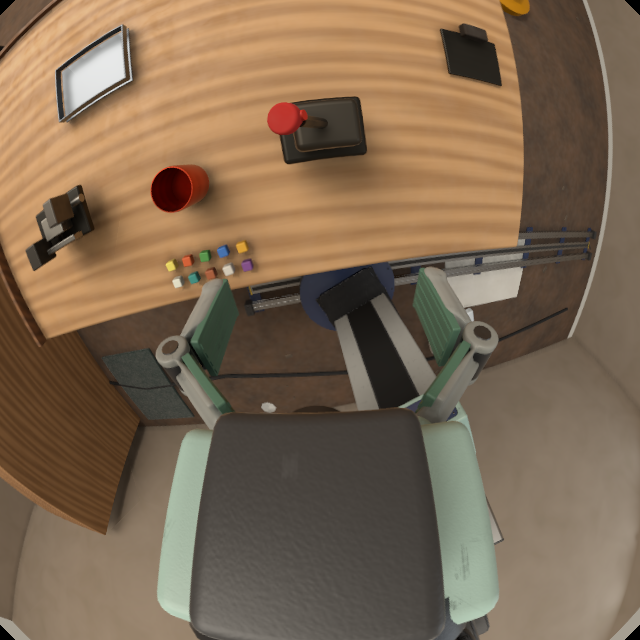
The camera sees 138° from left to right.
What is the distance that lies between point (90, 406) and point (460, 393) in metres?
2.19

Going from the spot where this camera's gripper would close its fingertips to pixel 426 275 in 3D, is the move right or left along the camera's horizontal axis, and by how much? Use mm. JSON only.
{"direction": "right", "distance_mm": 49}

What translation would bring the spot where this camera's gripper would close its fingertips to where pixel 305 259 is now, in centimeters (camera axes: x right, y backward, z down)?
(-3.0, -37.1, -10.2)

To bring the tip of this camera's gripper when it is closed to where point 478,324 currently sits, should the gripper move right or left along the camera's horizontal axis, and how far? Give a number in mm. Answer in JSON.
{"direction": "right", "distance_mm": 60}

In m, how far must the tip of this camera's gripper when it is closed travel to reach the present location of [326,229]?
0.38

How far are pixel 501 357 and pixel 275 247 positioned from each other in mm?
2279

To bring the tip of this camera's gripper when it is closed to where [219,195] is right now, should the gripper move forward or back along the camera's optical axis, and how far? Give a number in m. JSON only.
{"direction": "forward", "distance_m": 0.281}

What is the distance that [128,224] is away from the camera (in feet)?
1.35

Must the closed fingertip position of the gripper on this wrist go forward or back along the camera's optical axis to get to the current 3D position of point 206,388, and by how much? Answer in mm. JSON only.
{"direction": "back", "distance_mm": 54}

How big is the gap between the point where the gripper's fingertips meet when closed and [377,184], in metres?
0.40

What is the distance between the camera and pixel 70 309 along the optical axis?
0.48 m

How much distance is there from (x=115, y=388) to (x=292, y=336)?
156.7 cm

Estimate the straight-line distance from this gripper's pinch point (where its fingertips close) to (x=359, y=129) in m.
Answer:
0.28

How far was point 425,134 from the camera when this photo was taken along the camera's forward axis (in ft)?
1.26

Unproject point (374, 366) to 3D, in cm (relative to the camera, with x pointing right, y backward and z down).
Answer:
(18.9, -89.9, 16.1)

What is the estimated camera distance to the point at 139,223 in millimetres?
416

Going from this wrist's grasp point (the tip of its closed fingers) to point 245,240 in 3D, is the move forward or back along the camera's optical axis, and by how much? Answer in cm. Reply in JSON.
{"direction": "forward", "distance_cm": 32.9}

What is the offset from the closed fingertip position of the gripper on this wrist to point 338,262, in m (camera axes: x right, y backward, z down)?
(0.034, -0.381, -0.098)

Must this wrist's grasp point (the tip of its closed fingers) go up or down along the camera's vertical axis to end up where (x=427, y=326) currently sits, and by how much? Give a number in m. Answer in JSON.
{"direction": "down", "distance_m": 0.019}

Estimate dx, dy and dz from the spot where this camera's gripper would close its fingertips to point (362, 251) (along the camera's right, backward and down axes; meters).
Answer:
(0.082, -0.373, -0.120)
